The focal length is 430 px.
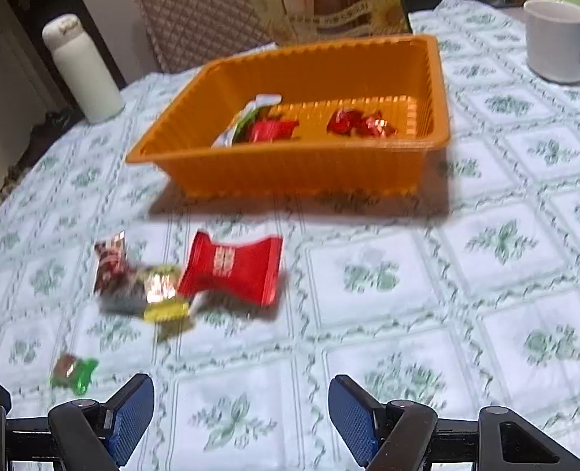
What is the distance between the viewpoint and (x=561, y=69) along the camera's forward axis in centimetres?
40.3

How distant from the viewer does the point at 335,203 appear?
35.9cm

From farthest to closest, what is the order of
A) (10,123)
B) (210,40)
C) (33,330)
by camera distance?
1. (10,123)
2. (210,40)
3. (33,330)

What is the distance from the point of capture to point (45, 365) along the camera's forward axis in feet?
1.017

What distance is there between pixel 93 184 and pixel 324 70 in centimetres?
31.2

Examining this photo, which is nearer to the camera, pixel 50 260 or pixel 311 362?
pixel 311 362

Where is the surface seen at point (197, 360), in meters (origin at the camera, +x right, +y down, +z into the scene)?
(-0.062, 0.085, 0.282)

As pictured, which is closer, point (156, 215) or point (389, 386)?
point (389, 386)

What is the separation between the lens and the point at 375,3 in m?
0.481

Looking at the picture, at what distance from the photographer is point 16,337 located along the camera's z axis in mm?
344

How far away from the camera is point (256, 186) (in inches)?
15.14

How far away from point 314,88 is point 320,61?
0.110 feet

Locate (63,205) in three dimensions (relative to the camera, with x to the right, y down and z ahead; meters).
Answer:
(-0.281, -0.043, 0.489)

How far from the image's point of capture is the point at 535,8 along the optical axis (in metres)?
0.412

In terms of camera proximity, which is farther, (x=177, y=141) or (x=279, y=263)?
(x=177, y=141)

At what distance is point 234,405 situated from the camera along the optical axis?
0.252 m

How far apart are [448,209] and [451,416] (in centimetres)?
16.6

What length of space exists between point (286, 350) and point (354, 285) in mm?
66

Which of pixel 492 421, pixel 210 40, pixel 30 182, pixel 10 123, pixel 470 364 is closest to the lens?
pixel 492 421

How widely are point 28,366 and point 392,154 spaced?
1.138 feet

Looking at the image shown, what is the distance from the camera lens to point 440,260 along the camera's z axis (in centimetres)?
29.3

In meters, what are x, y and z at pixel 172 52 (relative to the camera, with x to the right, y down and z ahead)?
(-0.337, -0.556, 1.185)

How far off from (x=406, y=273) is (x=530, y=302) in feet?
0.294
